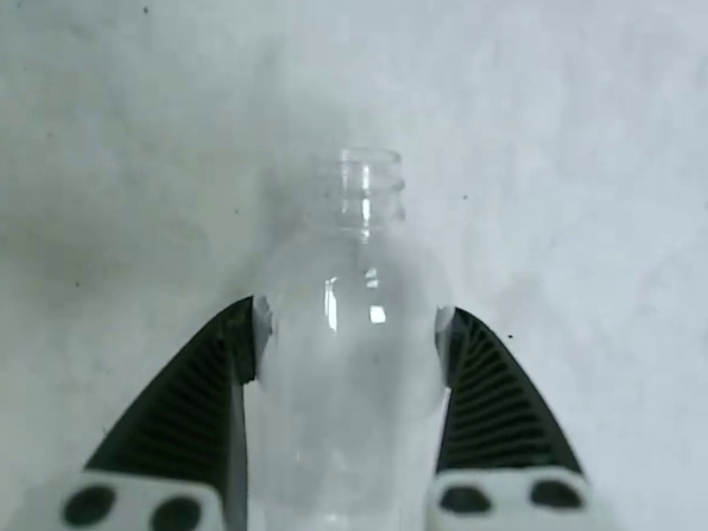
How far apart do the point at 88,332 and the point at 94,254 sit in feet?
0.08

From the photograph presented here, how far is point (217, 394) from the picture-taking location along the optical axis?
0.334ft

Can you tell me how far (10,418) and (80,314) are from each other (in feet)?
0.14

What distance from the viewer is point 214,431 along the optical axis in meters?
0.09

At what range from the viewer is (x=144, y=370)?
156mm

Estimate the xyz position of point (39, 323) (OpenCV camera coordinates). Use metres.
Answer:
(-0.087, 0.016, 0.151)

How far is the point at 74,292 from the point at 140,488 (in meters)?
0.09

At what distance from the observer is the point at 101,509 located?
0.242 ft

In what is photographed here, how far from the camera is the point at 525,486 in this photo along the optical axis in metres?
0.08

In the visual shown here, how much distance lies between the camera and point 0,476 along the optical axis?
167 mm

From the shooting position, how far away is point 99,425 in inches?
6.37

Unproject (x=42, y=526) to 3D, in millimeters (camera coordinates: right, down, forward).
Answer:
(-41, 34, 71)

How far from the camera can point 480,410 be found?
10.1cm

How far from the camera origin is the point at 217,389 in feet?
0.34

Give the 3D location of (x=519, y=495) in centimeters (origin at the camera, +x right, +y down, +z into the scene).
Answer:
(2.4, 3.3, 7.8)
